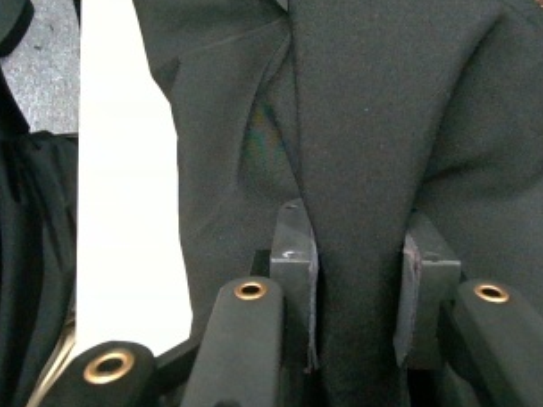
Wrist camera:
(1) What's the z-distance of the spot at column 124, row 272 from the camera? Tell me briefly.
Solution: I'd say 12.7 inches.
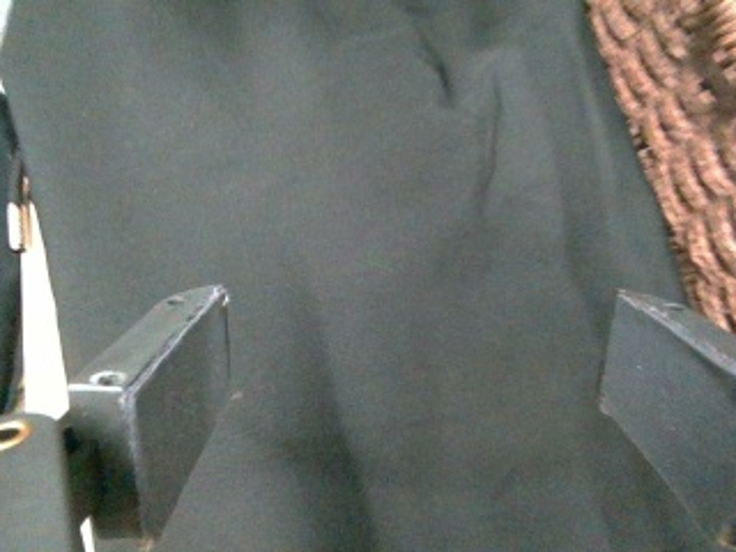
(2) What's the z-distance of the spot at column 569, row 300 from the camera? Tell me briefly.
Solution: I'd say 6.4 inches.
